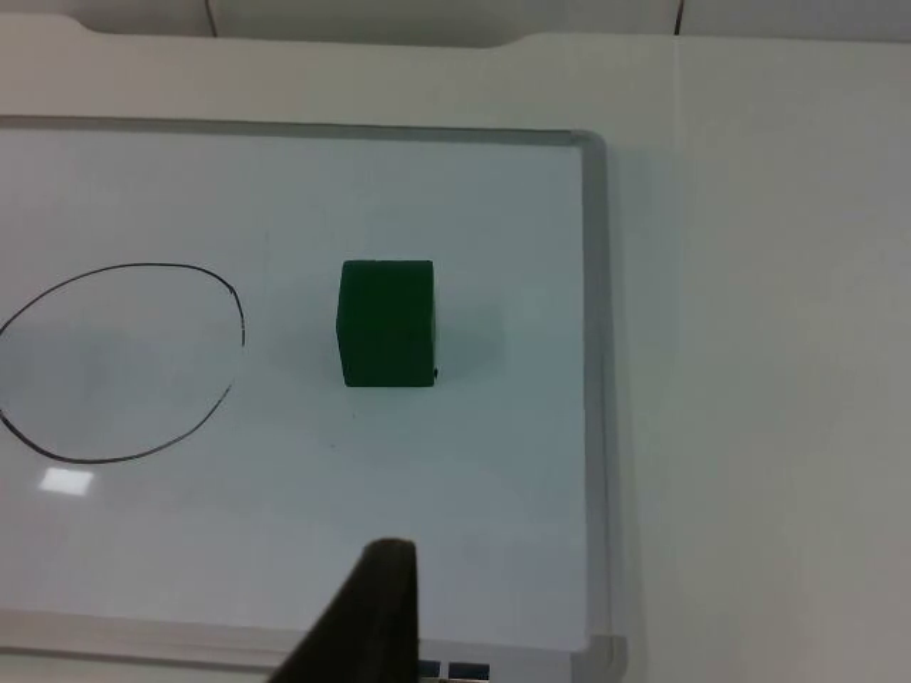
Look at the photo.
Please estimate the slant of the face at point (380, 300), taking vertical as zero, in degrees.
89
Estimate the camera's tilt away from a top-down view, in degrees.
41
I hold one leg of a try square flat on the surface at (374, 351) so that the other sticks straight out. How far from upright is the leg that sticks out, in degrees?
88
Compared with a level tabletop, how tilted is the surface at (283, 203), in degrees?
0
